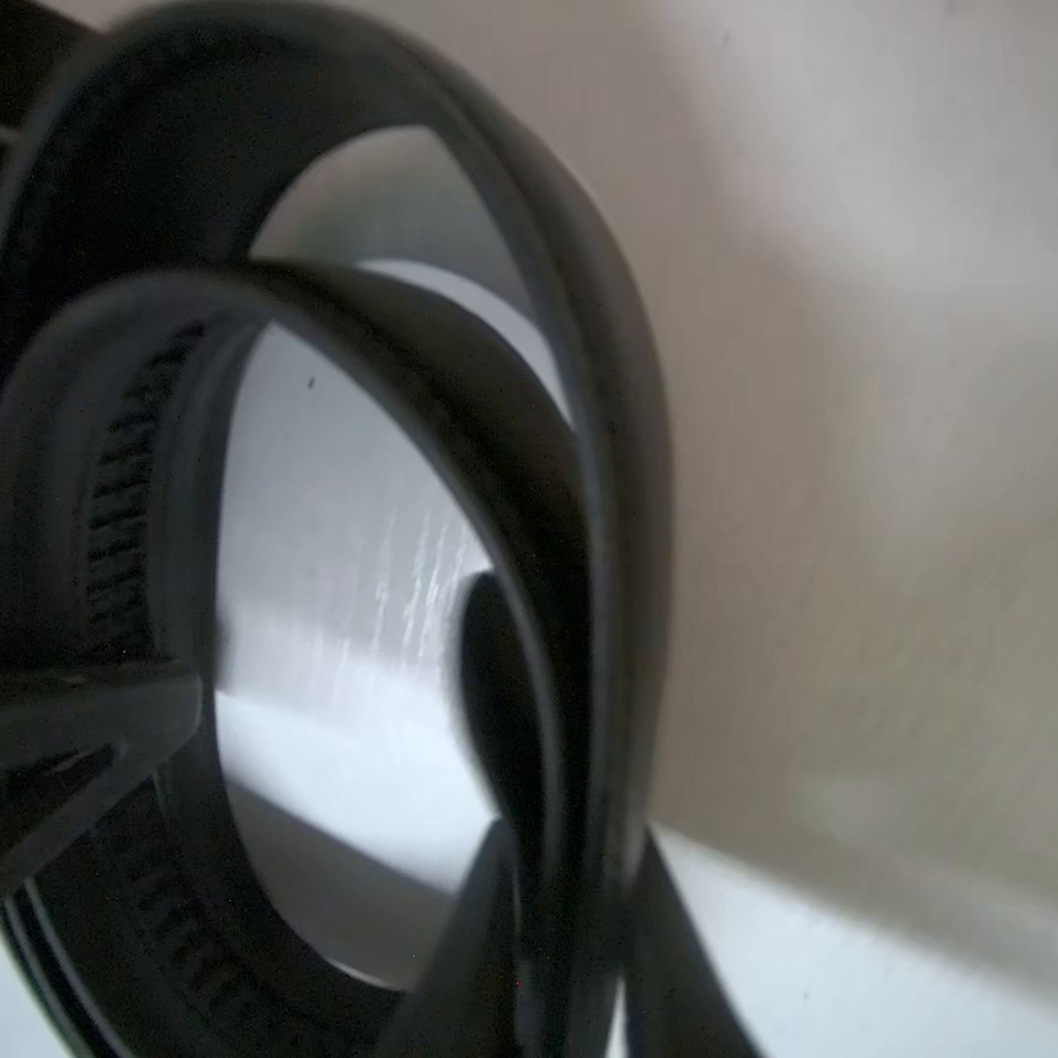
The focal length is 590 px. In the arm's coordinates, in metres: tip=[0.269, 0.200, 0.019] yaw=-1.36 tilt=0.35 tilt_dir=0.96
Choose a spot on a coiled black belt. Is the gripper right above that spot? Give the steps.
Coiled black belt: at (122, 306)
Where the gripper would land: (557, 861)
Gap right in the picture ≈ -0.062 m
Gap up in the picture ≈ 0.080 m
Picture right, in the arm's axes = (cos(yaw), sin(yaw)) = (cos(-1.36), sin(-1.36)) = (0.209, -0.978)
Picture up, in the arm's axes = (-sin(yaw), cos(yaw)) = (0.978, 0.209)
Move = gap right × picture right + gap up × picture up = -0.062 × (0.209, -0.978) + 0.080 × (0.978, 0.209) = (0.065, 0.077) m
New position = tip + move = (0.269, 0.200) + (0.065, 0.077) = (0.334, 0.277) m
Distance to move = √(0.065² + 0.077²) = 0.101 m
Lined up (within 0.02 m)? 0.101 ≥ 0.02, so no
